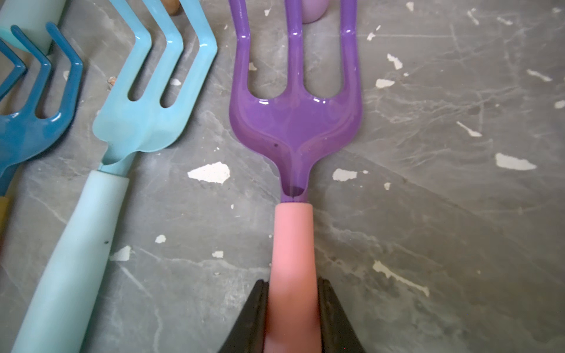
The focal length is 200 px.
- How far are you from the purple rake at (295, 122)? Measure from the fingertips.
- around 7.9 cm
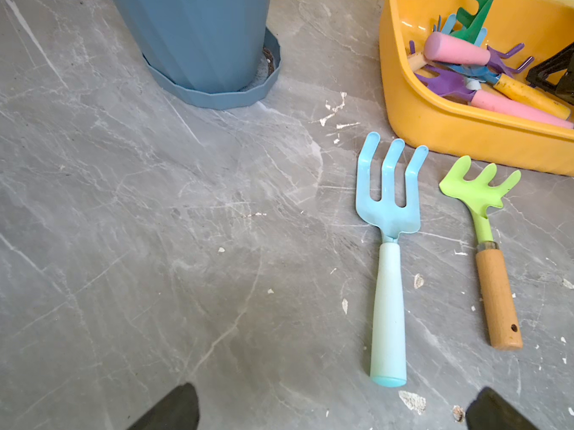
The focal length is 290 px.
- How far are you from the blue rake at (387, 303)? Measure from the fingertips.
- around 13.0 cm
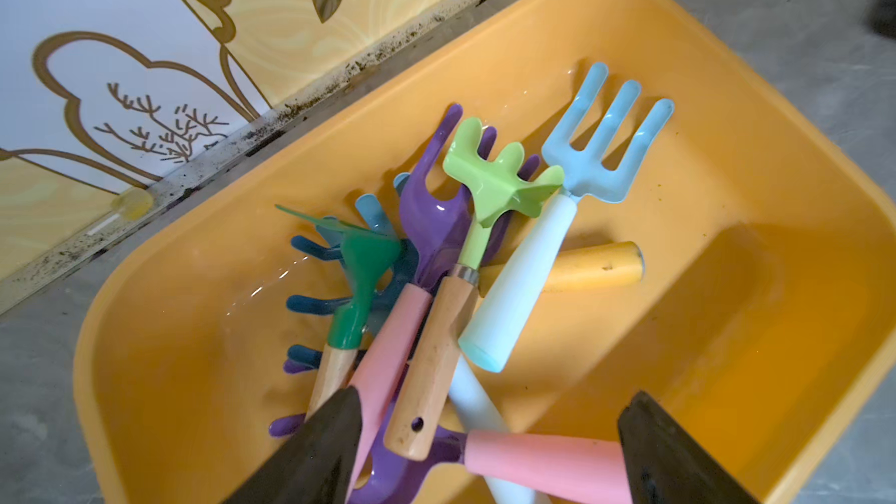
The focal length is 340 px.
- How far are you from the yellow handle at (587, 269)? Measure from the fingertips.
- around 13.4 cm
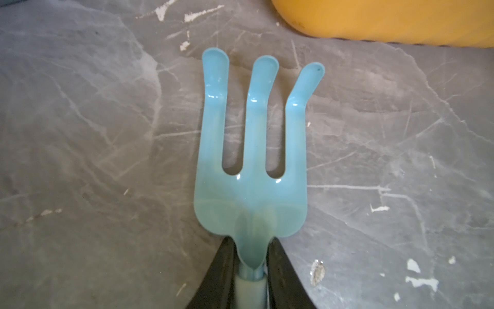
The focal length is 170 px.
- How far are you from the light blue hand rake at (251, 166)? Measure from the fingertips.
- around 4.2 cm
